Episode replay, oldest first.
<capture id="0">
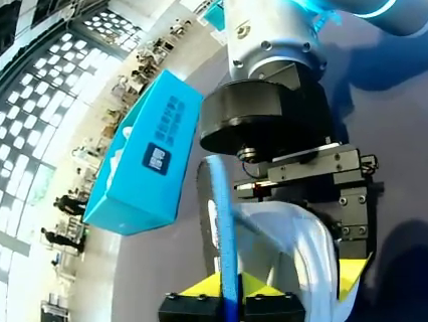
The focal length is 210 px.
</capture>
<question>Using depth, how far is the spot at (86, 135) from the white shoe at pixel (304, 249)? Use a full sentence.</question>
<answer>The segment joining the spot at (86, 135) and the white shoe at pixel (304, 249) has a length of 880.7 centimetres.</answer>
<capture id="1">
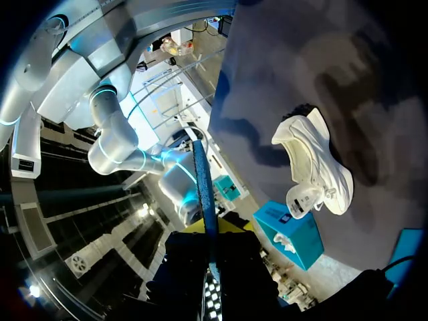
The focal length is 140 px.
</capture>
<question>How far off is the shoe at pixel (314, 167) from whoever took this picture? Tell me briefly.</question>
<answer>The depth of the shoe at pixel (314, 167) is 21.4 centimetres.</answer>
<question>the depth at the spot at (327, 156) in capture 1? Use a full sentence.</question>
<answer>The scene depth at the spot at (327, 156) in capture 1 is 22.2 centimetres.</answer>
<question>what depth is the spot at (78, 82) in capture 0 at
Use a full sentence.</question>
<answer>The distance from the camera to the spot at (78, 82) in capture 0 is 695.7 centimetres.</answer>
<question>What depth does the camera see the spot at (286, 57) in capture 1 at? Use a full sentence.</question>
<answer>Measured from the camera, the spot at (286, 57) in capture 1 is 20.3 centimetres away.</answer>
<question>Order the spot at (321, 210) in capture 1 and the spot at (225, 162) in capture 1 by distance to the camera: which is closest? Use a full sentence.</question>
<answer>In the comparison between the spot at (321, 210) in capture 1 and the spot at (225, 162) in capture 1, the closer to the camera is the spot at (321, 210) in capture 1.</answer>
